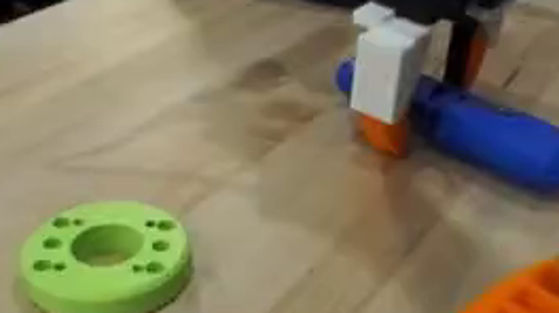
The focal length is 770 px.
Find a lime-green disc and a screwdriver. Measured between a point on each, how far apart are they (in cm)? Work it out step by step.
Lime-green disc: at (106, 261), depth ≈ 43.9 cm
Screwdriver: at (500, 138), depth ≈ 52.3 cm
Offset across the image ≈ 25.2 cm
Depth offset = 52.3 − 43.9 = 8.4 cm
Straight-line distance = √(offset across the image² + depth offset²) = √(25.2² + 8.4²) = 26.6 cm
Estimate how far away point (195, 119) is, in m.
0.584
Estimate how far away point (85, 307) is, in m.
0.393
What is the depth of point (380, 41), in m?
0.503
